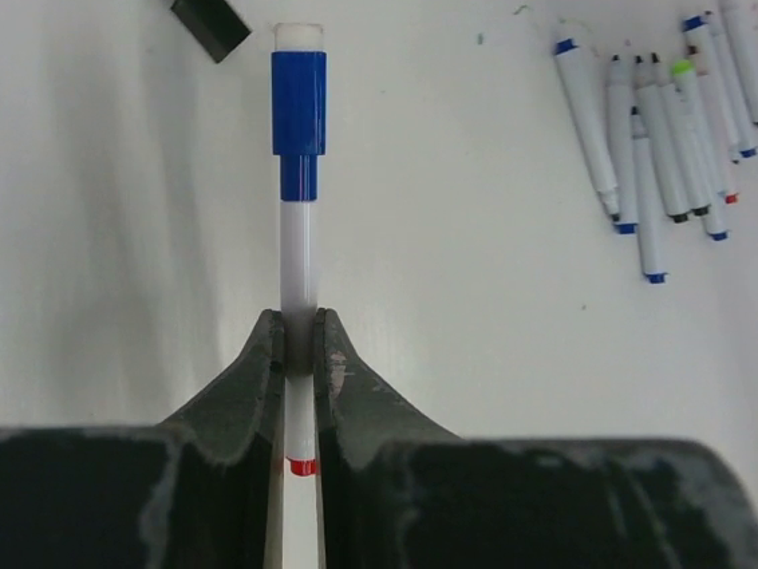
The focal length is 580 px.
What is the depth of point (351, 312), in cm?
20.9
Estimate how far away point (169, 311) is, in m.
0.18
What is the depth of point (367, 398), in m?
0.09
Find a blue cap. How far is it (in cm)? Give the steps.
Location: (297, 66)
Edges: (299, 52), (299, 201)
Apparent size = 201 - 52 = 149 px
True size ≈ 3.4 cm
Depth = focal length × true size / apparent size = 580 × 3.4 / 149 = 13.2 cm
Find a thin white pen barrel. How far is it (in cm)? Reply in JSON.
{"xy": [739, 23], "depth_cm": 32.6}
